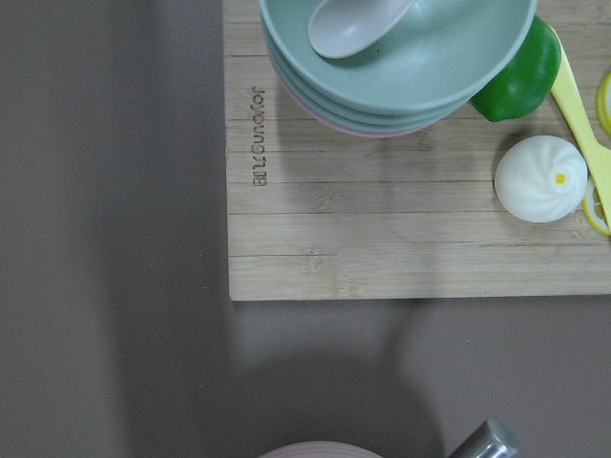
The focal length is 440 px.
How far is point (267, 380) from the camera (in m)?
0.343
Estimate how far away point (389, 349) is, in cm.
34.3
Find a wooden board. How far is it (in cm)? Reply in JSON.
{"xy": [382, 218], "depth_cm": 32.1}
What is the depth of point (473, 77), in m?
0.214
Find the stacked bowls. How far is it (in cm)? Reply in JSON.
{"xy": [450, 56], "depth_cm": 24.4}
